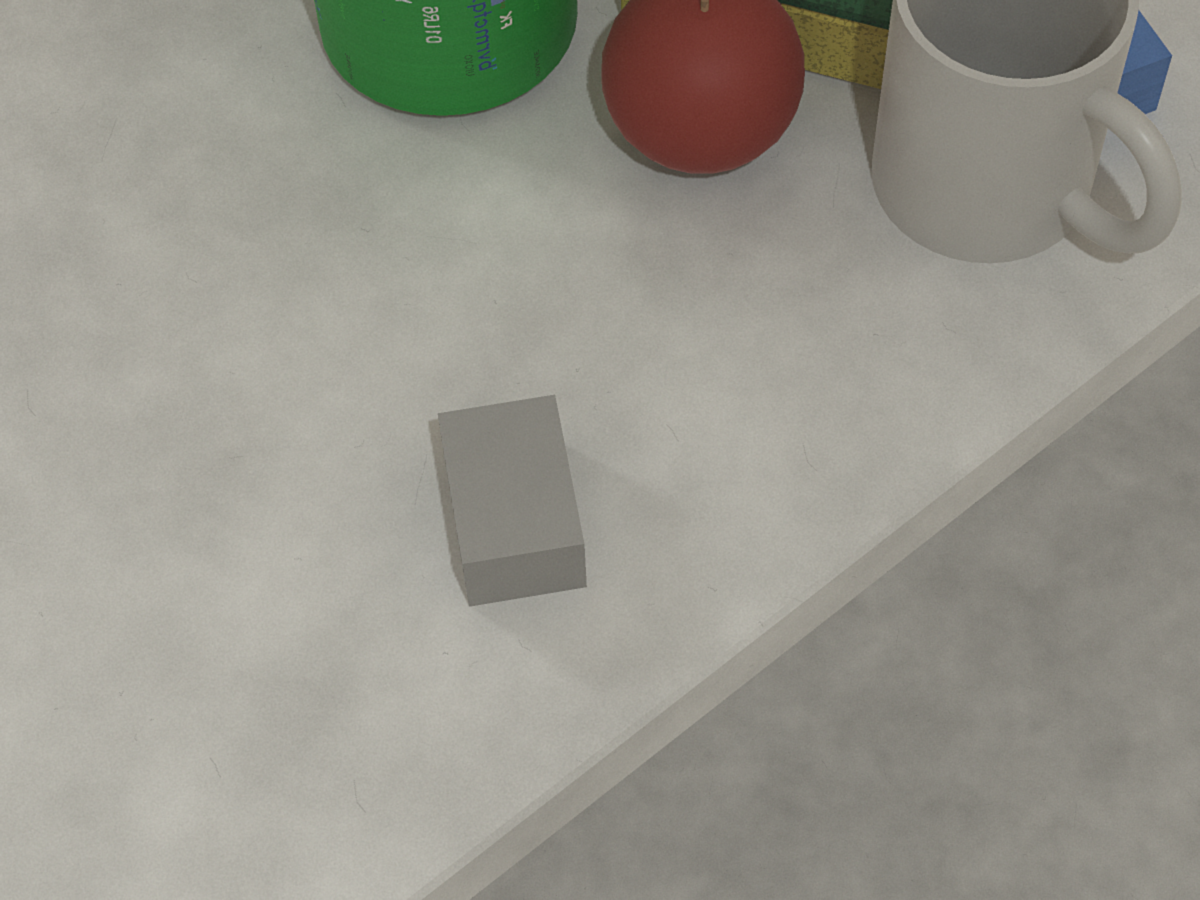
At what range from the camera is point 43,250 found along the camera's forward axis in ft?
2.462

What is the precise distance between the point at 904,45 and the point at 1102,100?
2.33 inches

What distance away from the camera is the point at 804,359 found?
724 millimetres

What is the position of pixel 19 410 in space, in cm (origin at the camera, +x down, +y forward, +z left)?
(-1.2, 72.0, 17.8)

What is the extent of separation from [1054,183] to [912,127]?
47 millimetres

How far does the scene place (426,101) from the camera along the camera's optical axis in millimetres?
762

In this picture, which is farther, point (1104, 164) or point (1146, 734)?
point (1146, 734)

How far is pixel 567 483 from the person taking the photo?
2.205 feet

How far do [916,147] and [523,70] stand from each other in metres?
0.135

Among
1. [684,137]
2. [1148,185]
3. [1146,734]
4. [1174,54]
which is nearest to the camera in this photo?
[1148,185]

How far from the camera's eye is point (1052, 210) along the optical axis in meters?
0.724

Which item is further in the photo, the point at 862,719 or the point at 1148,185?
the point at 862,719

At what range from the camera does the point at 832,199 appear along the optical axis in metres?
0.754

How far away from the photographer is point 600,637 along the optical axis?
677 mm

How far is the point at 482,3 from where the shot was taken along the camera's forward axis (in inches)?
28.53

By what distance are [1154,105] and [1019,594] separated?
0.844 metres

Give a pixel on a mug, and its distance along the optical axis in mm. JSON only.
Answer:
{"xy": [1012, 136], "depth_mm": 685}

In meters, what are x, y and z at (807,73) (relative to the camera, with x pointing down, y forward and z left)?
(-0.125, 0.781, -0.069)
